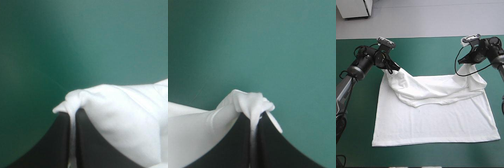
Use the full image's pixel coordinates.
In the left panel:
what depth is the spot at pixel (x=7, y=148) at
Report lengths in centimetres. 25.5 centimetres.
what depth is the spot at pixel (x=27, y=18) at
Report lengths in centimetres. 27.2 centimetres.
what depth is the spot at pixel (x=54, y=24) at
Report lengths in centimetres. 26.3 centimetres.
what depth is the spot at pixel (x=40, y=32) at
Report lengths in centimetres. 26.5 centimetres.
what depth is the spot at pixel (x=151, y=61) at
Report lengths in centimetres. 23.3 centimetres.
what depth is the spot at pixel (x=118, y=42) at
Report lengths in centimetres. 24.3 centimetres.
